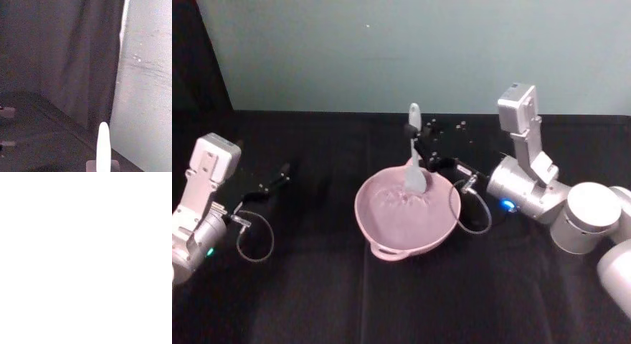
**What's the depth of the spoon @ <102, 148> in this frame (millimeters)? Just the number.**
147

**If I'm looking through this camera, how far away is the point at <132, 3> (millimeters)? Just the number.**
793

**What's the z-distance of the point at <140, 118> from the camera (millimeters)? Just the number.**
809

**Tell me the distance from the camera to the point at <95, 1>. Report lengths in millimeters. Just the number.**
780

**Length of the straight line joining the spoon @ <102, 148> and the point at <140, 118> (millimeters)? Just the number.**
694

**What's the camera's distance to the point at <56, 22> (millimeters)? Just the number.**
770

**what is distance of the point at <163, 58> to the camera
Report lengths in millimeters. Just the number.**
717

**Find the depth of the point at <165, 5>. Report lengths in millimeters. Just the number.**
692

